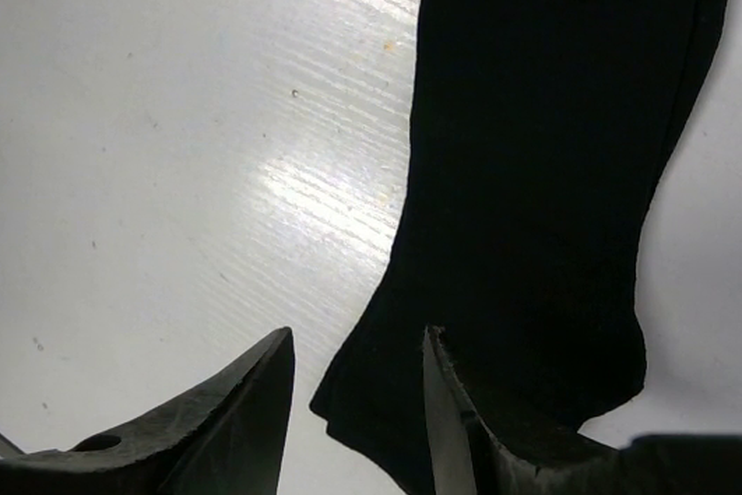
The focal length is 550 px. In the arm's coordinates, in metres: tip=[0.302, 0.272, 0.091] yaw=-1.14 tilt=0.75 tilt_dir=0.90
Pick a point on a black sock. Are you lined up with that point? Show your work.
Black sock: at (565, 52)
Going straight down, the gripper lands at: (439, 283)
Offset right in the image ≈ 0.042 m
Offset up in the image ≈ 0.083 m
Image right, in the arm's axes = (cos(yaw), sin(yaw)) = (cos(-1.14), sin(-1.14)) = (0.418, -0.909)
Image up, in the arm's axes = (-sin(yaw), cos(yaw)) = (0.909, 0.418)
Move = offset right × image right + offset up × image up = 0.042 × (0.418, -0.909) + 0.083 × (0.909, 0.418) = (0.093, -0.003) m
Target = tip + move = (0.302, 0.272) + (0.093, -0.003) = (0.395, 0.269) m
Distance to move = √(0.093² + (-0.003)²) = 0.093 m
Lined up (within 0.02 m)? 0.093 ≥ 0.02, so no
